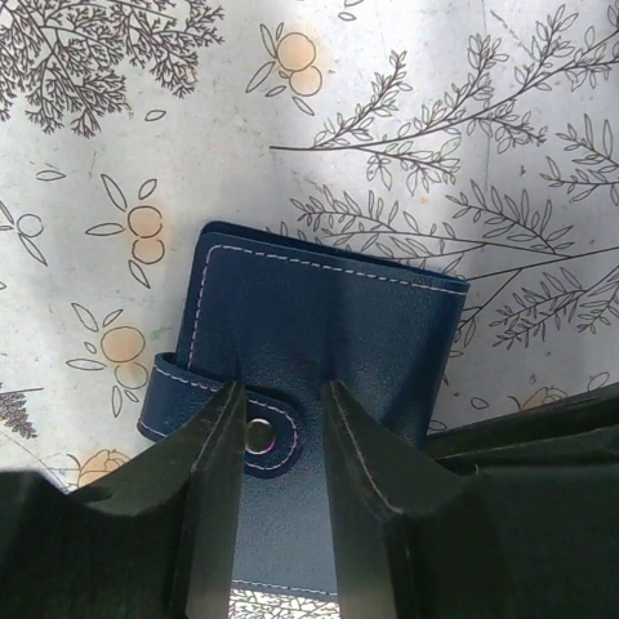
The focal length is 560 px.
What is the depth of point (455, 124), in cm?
15.4
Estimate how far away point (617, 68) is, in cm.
15.4
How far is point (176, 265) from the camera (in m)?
0.158
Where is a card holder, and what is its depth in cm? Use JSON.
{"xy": [312, 315], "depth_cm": 15.8}
